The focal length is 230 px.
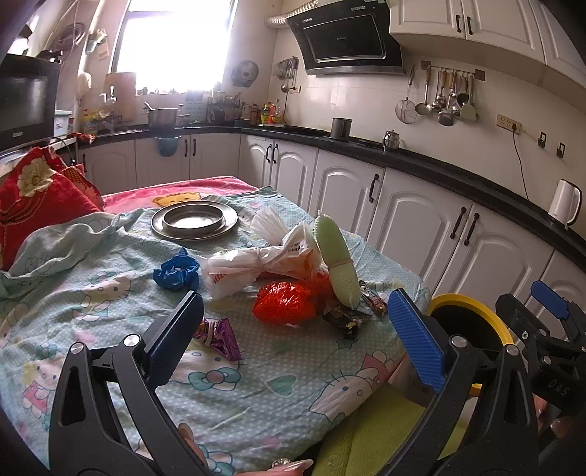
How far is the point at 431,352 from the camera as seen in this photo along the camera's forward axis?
64 millimetres

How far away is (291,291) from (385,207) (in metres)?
0.79

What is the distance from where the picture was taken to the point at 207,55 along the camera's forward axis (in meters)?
1.56

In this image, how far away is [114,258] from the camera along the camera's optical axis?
31.1 cm

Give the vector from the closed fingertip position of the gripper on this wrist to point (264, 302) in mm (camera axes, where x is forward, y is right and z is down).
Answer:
(114, -32, 43)

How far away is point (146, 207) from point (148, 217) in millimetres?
116

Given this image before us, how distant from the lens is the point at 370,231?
996 millimetres

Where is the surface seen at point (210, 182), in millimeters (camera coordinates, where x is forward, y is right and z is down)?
(743, -290, -180)

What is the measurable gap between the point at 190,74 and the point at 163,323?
2.32m

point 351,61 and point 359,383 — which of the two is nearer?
point 359,383

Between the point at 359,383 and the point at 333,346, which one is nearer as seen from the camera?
the point at 359,383

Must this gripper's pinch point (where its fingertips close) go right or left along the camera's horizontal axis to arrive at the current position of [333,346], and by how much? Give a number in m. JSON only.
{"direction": "right", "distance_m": 0.048}

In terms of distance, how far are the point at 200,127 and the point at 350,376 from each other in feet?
5.58

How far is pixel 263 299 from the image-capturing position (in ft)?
0.82

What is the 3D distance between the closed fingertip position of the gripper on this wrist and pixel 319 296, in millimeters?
154

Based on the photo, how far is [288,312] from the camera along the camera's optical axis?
235 mm

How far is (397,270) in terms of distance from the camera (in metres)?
0.42

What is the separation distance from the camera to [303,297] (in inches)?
9.83

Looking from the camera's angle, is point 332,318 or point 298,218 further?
point 298,218

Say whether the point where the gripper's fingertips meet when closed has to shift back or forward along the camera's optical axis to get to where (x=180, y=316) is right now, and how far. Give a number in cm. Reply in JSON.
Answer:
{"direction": "back", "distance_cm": 4.8}

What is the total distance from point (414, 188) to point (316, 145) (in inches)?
21.93

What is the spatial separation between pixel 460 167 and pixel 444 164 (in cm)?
10.9

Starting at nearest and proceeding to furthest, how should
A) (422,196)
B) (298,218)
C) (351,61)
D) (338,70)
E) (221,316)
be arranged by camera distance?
(221,316)
(298,218)
(422,196)
(351,61)
(338,70)

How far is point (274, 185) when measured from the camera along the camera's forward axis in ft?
4.86

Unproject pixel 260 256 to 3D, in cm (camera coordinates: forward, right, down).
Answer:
(29.5, -4.3, 3.1)

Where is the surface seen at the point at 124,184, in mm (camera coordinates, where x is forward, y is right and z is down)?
(1197, -1151, -331)

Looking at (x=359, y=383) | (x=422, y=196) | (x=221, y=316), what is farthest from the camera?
(x=422, y=196)
